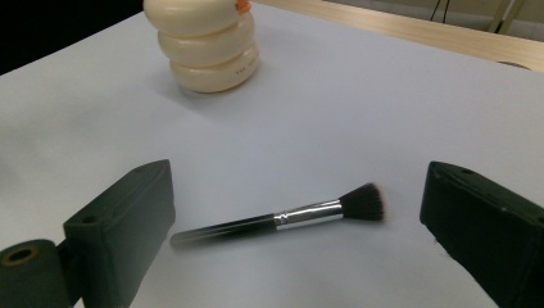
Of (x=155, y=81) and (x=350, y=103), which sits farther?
(x=155, y=81)

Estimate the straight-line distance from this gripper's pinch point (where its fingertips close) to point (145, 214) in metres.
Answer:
0.058

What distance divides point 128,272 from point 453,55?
13.97 inches

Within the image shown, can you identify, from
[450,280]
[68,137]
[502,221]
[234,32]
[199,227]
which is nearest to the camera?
[502,221]

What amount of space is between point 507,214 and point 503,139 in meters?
0.204

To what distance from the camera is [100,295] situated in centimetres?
6.2

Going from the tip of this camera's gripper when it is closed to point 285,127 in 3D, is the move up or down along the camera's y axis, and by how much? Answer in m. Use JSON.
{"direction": "up", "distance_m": 0.031}

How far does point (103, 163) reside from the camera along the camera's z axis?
257 mm

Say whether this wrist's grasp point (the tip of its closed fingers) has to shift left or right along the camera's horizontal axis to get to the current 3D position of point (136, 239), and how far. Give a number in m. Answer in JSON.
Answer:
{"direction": "left", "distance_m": 0.043}

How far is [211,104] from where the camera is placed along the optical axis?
0.295 metres

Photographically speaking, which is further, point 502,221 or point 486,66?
point 486,66

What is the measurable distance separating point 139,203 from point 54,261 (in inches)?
0.84

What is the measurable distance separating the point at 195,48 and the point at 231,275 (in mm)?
201

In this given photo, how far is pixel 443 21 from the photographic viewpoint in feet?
4.091

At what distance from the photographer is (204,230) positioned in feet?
0.622

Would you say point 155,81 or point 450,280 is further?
point 155,81

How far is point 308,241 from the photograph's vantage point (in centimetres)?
18.5

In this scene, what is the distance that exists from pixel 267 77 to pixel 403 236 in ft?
0.701

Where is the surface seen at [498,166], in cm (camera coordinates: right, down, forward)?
(16.8, 0.9, 20.4)

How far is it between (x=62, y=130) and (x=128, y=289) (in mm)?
305

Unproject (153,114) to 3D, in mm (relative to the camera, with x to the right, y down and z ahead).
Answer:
(-125, -41, 295)

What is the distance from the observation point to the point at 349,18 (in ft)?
1.398

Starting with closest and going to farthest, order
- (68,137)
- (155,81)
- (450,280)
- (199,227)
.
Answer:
1. (450,280)
2. (199,227)
3. (68,137)
4. (155,81)

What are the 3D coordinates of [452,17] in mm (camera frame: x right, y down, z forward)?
(795, -600, 1217)

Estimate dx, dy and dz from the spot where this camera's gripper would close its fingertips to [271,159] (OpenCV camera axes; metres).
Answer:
(-0.009, -0.001, 0.123)

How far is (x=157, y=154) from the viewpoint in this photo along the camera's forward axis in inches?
10.08

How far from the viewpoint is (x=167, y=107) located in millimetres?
301
